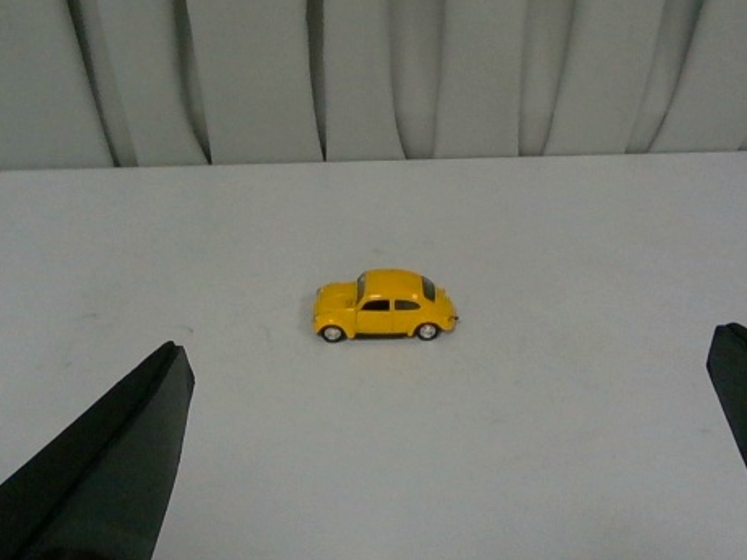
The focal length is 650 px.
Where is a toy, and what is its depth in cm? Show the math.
Position in the image: (392, 302)
Edge pixels: (313, 306), (451, 304)
Size in the image = sqrt((451 - 313)^2 + (306 - 304)^2) = 138 px
Real size: about 10.1 cm
Depth = focal length * real size / size in the image = 650 * 10.1 / 138 = 47.6 cm
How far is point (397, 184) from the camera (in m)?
0.704
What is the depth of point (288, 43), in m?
0.602
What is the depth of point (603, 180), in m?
0.713
